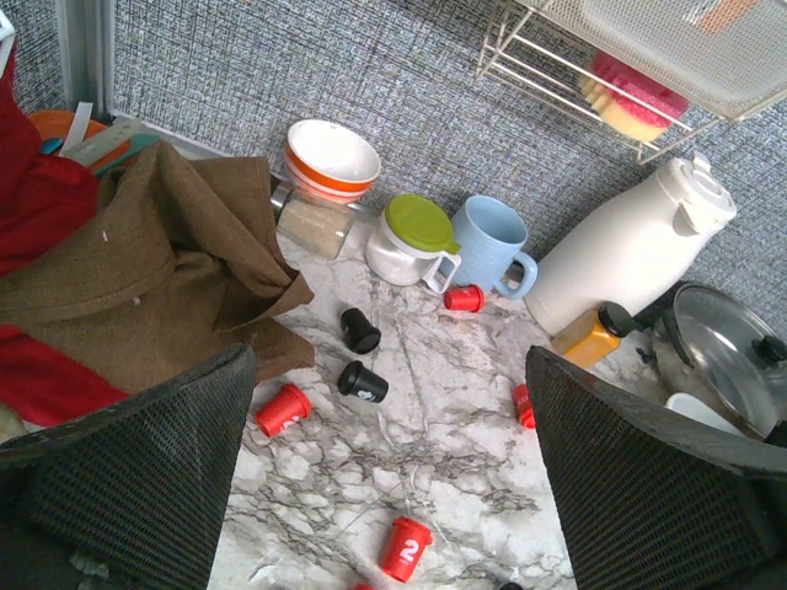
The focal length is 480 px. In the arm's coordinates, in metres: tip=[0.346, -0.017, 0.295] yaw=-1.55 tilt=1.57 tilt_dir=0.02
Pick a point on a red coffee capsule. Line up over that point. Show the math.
Red coffee capsule: pixel (290, 405)
Going straight down, the gripper lands at: (225, 550)
Error right in the image ≈ 0.027 m
Error up in the image ≈ 0.110 m
Image right, in the arm's axes = (cos(yaw), sin(yaw)) = (cos(-1.55), sin(-1.55)) = (0.021, -1.000)
Image up, in the arm's axes = (-sin(yaw), cos(yaw)) = (1.000, 0.021)
Move = error right × image right + error up × image up = 0.027 × (0.021, -1.000) + 0.110 × (1.000, 0.021) = (0.111, -0.025) m
New position = tip + move = (0.346, -0.017) + (0.111, -0.025) = (0.457, -0.042) m
Distance to move = √(0.111² + (-0.025)²) = 0.114 m
Lined up to begin with (within 0.02 m)? 0.114 ≥ 0.02, so no
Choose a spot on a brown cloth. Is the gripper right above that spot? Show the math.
Brown cloth: pixel (176, 273)
Going straight down, the gripper lands at: (225, 550)
Error right in the image ≈ -0.090 m
Error up in the image ≈ 0.182 m
Image right, in the arm's axes = (cos(yaw), sin(yaw)) = (cos(-1.55), sin(-1.55)) = (0.021, -1.000)
Image up, in the arm's axes = (-sin(yaw), cos(yaw)) = (1.000, 0.021)
Move = error right × image right + error up × image up = -0.090 × (0.021, -1.000) + 0.182 × (1.000, 0.021) = (0.180, 0.094) m
New position = tip + move = (0.346, -0.017) + (0.180, 0.094) = (0.526, 0.077) m
Distance to move = √(0.180² + 0.094²) = 0.203 m
Lined up (within 0.02 m)? 0.203 ≥ 0.02, so no
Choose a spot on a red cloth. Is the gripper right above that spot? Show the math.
Red cloth: pixel (47, 191)
Going straight down, the gripper lands at: (225, 550)
Error right in the image ≈ -0.225 m
Error up in the image ≈ 0.275 m
Image right, in the arm's axes = (cos(yaw), sin(yaw)) = (cos(-1.55), sin(-1.55)) = (0.021, -1.000)
Image up, in the arm's axes = (-sin(yaw), cos(yaw)) = (1.000, 0.021)
Move = error right × image right + error up × image up = -0.225 × (0.021, -1.000) + 0.275 × (1.000, 0.021) = (0.270, 0.231) m
New position = tip + move = (0.346, -0.017) + (0.270, 0.231) = (0.616, 0.214) m
Distance to move = √(0.270² + 0.231²) = 0.355 m
Lined up (within 0.02 m)? 0.355 ≥ 0.02, so no
